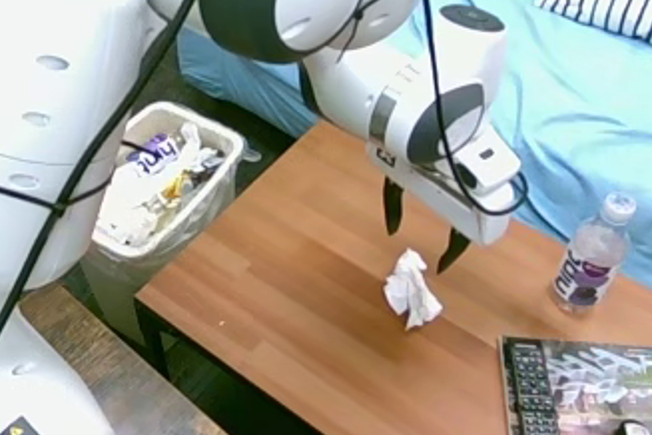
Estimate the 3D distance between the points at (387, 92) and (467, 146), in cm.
14.7
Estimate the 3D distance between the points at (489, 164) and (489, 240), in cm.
9.1
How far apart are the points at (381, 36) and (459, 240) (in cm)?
41.3
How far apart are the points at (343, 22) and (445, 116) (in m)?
0.220
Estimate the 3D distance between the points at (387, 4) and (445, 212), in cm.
41.9
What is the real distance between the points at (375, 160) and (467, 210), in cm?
14.5
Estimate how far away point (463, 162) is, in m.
0.828
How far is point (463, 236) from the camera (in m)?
0.905
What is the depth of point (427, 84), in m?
0.731
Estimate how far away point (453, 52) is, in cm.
74.6
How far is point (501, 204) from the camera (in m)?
0.841
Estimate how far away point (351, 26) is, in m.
0.550
